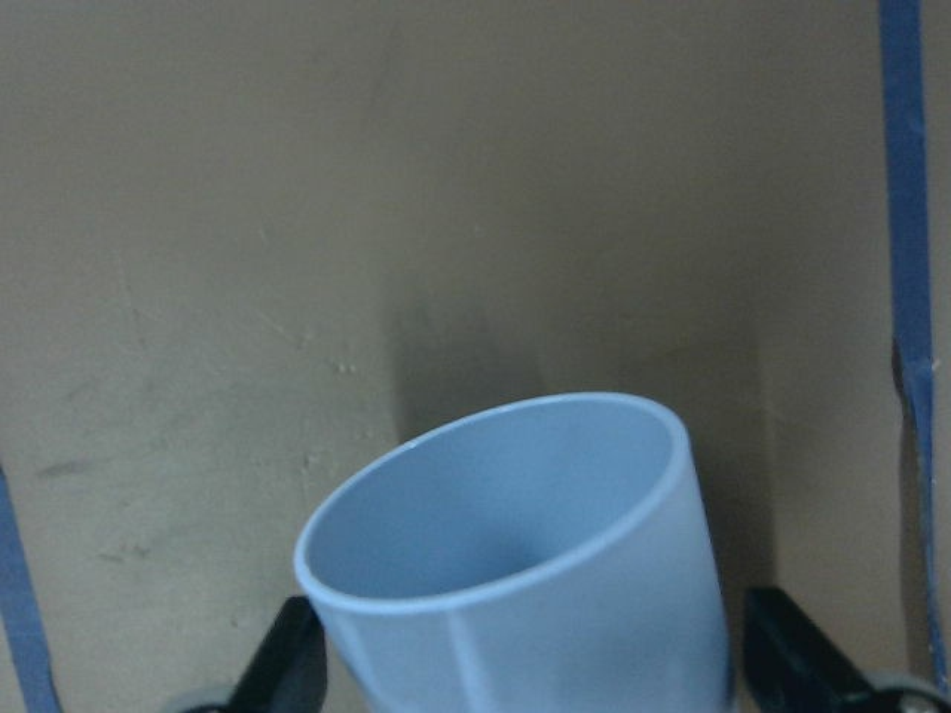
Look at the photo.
Shift needed to aim at the cup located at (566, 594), excluding any forward motion, in millimetres? right by 3 millimeters and up by 24 millimeters
Guess how far the cup is from the lens. Give it in millimetres. 113 millimeters
